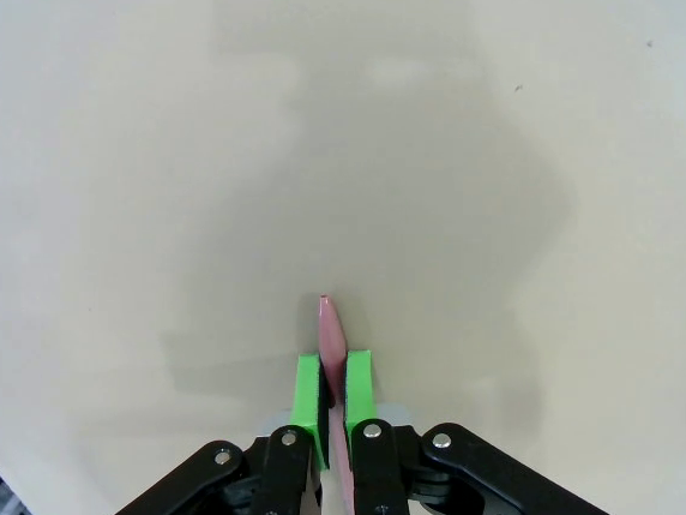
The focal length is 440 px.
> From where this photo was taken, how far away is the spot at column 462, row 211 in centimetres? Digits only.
13.7
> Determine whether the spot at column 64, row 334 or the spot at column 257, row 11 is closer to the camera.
spot at column 257, row 11
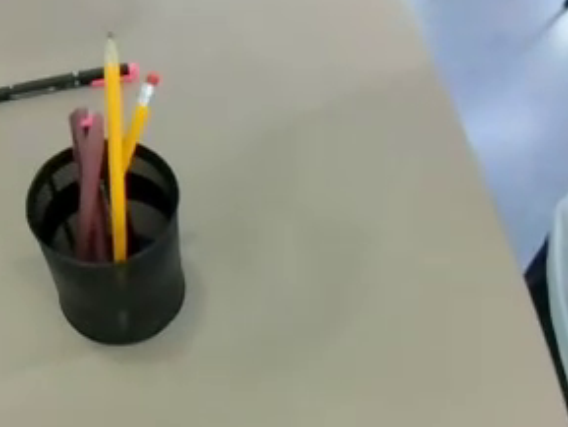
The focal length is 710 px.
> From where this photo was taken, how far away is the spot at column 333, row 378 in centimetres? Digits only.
42.7
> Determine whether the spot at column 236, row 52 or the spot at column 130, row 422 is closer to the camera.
spot at column 130, row 422
